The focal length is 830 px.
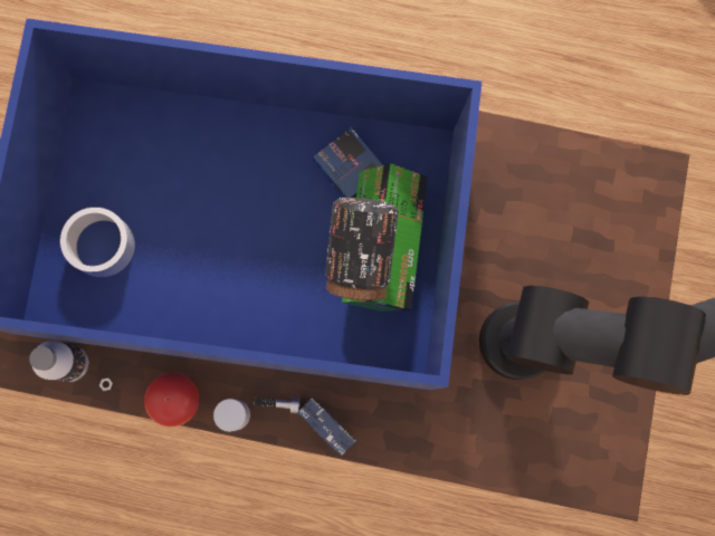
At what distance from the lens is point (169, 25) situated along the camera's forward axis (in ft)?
6.724

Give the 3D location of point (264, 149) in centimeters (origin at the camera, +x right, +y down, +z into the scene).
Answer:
(-13.9, -17.7, 123.4)

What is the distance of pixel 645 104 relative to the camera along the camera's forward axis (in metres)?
2.057

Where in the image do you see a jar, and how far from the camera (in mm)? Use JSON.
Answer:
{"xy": [361, 248], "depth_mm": 1023}

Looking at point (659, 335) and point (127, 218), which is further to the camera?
point (127, 218)

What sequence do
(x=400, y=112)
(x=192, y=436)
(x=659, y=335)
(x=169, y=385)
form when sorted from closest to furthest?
1. (x=659, y=335)
2. (x=169, y=385)
3. (x=400, y=112)
4. (x=192, y=436)

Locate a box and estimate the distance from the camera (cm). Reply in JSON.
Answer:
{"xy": [345, 162], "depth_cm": 120.7}

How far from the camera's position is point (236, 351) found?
101.6cm

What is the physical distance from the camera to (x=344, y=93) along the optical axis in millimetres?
1159

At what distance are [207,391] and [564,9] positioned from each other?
1.438m

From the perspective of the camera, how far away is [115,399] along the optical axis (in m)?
1.168

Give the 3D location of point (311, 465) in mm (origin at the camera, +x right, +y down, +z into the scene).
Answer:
(-105, 448, 1883)

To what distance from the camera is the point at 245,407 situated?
3.710ft

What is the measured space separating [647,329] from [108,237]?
74.9cm

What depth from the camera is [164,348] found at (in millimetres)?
1017

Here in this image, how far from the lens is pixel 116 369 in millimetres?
1175

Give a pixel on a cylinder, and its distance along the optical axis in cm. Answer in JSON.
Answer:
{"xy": [231, 414], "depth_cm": 110.5}

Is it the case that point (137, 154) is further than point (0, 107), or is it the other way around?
point (0, 107)

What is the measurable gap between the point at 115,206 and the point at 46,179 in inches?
4.05

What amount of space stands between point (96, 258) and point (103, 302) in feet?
0.212
